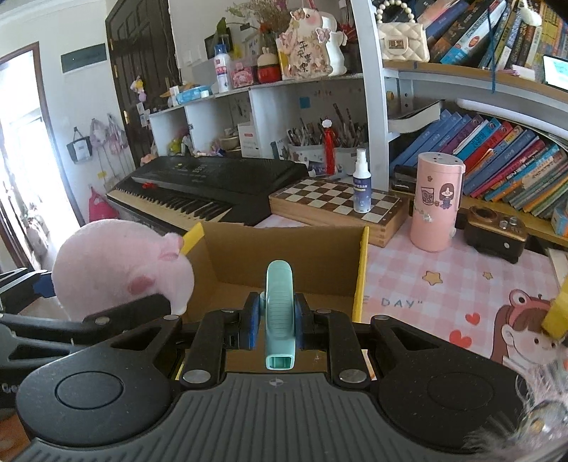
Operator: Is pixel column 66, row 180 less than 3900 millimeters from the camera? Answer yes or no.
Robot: Yes.
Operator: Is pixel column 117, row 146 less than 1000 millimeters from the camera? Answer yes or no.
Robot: No.
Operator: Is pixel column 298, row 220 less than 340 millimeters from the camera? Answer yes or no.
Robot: No.
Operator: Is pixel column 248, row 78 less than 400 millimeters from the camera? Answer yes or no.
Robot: No.
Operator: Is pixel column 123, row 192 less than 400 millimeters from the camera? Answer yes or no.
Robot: No.
